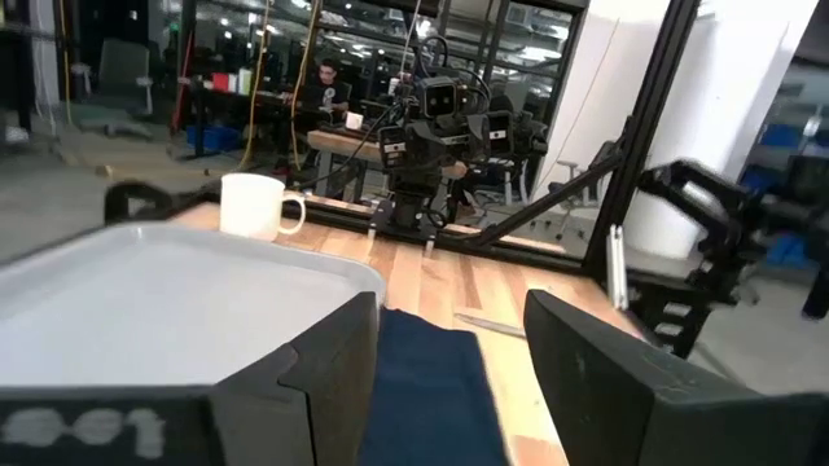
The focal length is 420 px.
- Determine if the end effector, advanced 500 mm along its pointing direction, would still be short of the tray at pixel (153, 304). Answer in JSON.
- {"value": false}
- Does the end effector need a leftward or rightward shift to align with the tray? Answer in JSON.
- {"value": "left"}
